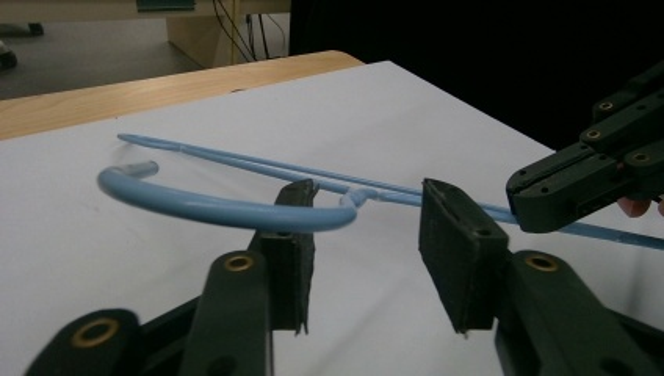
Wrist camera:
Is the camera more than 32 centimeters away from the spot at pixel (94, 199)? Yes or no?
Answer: No.
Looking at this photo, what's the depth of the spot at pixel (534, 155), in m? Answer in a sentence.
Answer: The spot at pixel (534, 155) sits 0.398 meters from the camera.
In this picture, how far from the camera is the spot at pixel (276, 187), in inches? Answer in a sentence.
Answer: The distance from the camera to the spot at pixel (276, 187) is 10.4 inches.
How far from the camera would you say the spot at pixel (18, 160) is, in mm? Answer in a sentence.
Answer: The spot at pixel (18, 160) has a depth from the camera of 228 millimeters.
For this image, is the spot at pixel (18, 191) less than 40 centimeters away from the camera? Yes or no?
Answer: Yes.
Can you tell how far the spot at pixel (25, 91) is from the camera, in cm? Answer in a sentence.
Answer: The distance between the lens and the spot at pixel (25, 91) is 122.2 centimeters.
